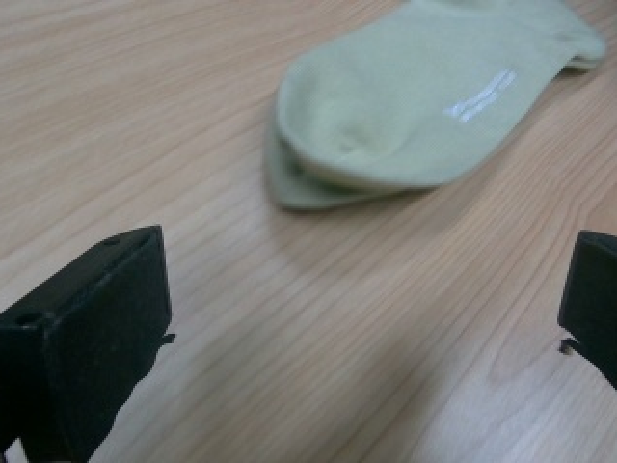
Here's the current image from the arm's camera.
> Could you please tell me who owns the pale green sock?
Can't tell from the photo.
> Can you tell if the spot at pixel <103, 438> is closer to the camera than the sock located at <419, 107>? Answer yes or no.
Yes.
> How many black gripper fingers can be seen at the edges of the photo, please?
There are two black gripper fingers.
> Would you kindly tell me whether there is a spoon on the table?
No, there is no spoon in view on the table.
